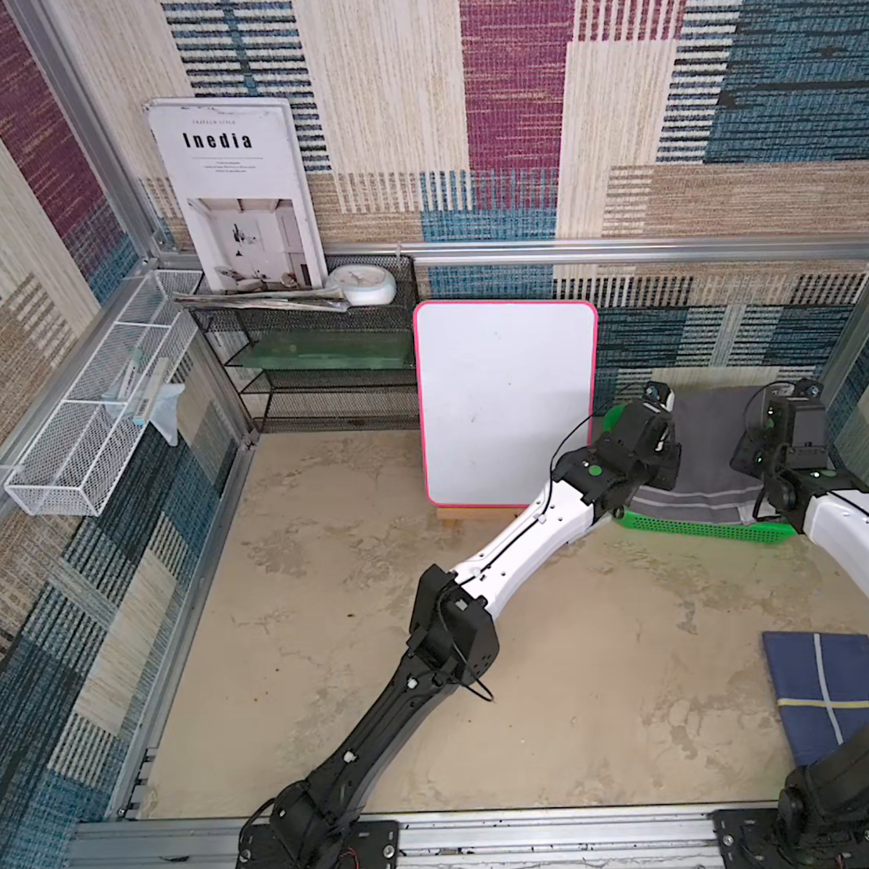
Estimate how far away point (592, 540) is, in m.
1.047
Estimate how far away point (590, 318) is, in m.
0.891
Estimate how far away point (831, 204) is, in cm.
92.6
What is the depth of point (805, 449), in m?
0.692
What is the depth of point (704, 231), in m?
0.957
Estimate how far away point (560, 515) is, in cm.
68.1
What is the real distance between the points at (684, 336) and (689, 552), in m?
0.410
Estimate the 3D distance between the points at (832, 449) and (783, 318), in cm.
30.4
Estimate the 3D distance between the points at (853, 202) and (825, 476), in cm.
53.3
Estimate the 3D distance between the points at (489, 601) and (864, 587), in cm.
36.2
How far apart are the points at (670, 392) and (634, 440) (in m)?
0.158
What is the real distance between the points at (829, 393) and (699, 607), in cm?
55.4
